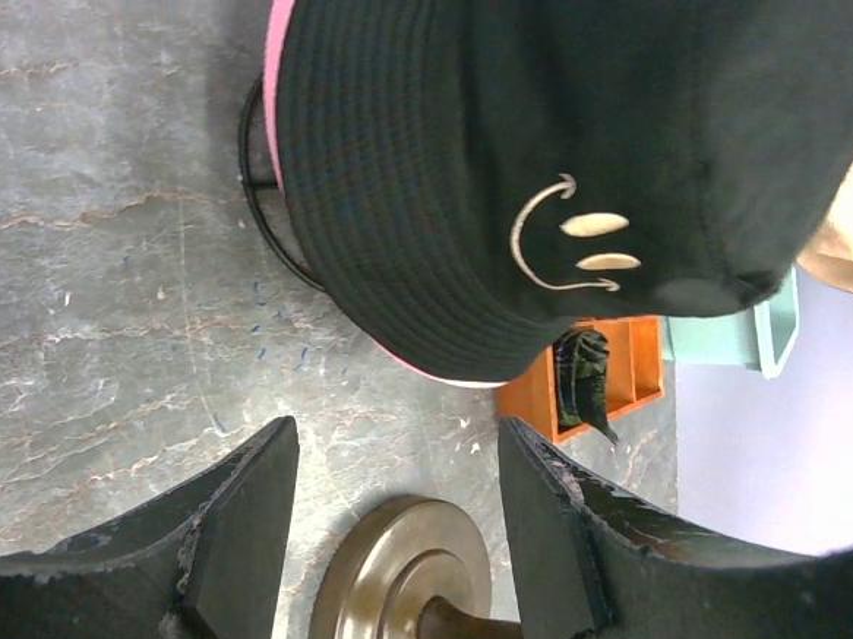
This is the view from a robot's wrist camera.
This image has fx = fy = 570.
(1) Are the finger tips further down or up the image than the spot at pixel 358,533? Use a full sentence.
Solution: In the image, the finger tips appear further up.
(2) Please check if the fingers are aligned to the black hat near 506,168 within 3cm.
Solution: no
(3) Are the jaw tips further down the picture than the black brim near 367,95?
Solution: Yes.
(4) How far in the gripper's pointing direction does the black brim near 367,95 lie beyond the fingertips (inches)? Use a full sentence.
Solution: Looking down the gripper's axis, the fingertips are behind the black brim near 367,95 by 4.7in.
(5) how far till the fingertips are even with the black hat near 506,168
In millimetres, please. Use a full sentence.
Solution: For the fingertips to be even with the black hat near 506,168, the arm must advance 90mm.
